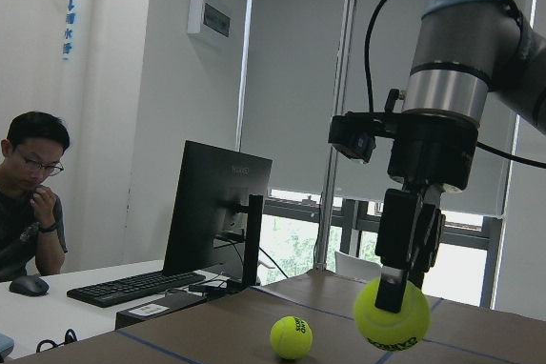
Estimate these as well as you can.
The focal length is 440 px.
For a 10 cm opening, is the Wilson ball at (x=291, y=336) narrow enough? yes
i need the depth for the Wilson ball at (x=291, y=336)
Use a full sentence. From the viewpoint of this photo, the Wilson ball at (x=291, y=336) is 69.3 cm away.
